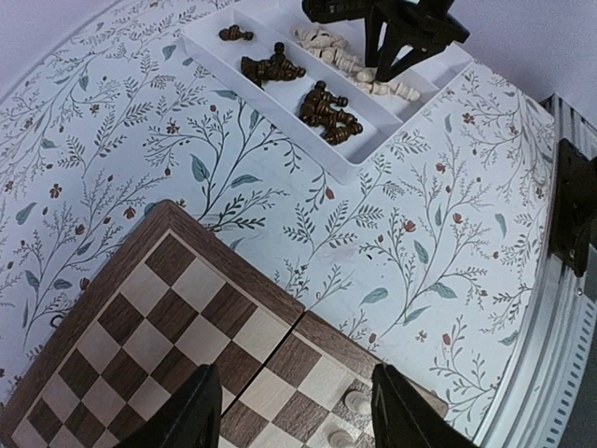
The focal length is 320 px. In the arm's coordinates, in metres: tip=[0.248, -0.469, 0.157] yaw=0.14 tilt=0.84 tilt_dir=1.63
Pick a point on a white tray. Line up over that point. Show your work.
White tray: pixel (272, 19)
Going straight down, the gripper lands at: (281, 361)
Gap right in the picture ≈ -0.019 m
Gap up in the picture ≈ 0.404 m
Picture right, in the arm's axes = (cos(yaw), sin(yaw)) = (cos(0.14), sin(0.14)) = (0.990, 0.140)
Picture up, in the arm's axes = (-sin(yaw), cos(yaw)) = (-0.140, 0.990)
Move = gap right · picture right + gap up · picture up = -0.019 · (0.990, 0.140) + 0.404 · (-0.140, 0.990) = (-0.075, 0.397) m
New position = tip + move = (0.248, -0.469) + (-0.075, 0.397) = (0.173, -0.072) m
Distance to move = √((-0.075)² + 0.397²) = 0.404 m
Lined up before moving (within 0.02 m)? 0.404 ≥ 0.02, so no
